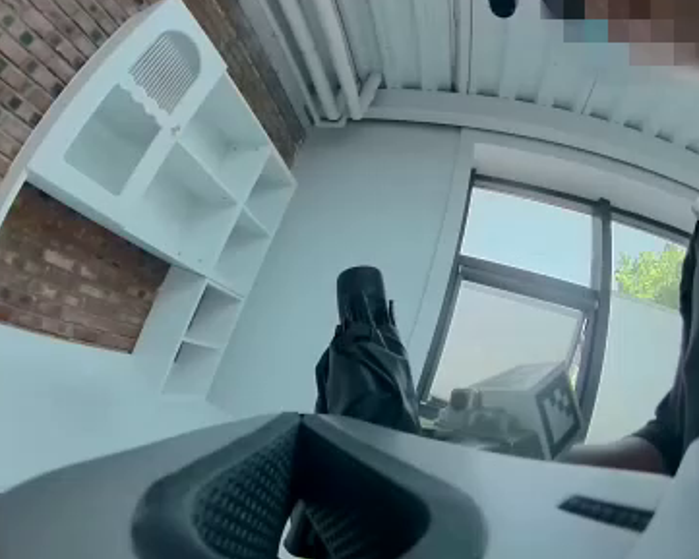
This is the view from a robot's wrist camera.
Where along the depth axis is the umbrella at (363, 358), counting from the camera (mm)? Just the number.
178

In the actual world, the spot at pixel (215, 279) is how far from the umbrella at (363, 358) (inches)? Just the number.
41.8

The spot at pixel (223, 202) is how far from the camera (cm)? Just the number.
110.5

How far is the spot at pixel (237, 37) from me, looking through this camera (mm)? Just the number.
1165

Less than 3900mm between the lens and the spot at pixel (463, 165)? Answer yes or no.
Yes

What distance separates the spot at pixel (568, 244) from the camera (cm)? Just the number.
175.8

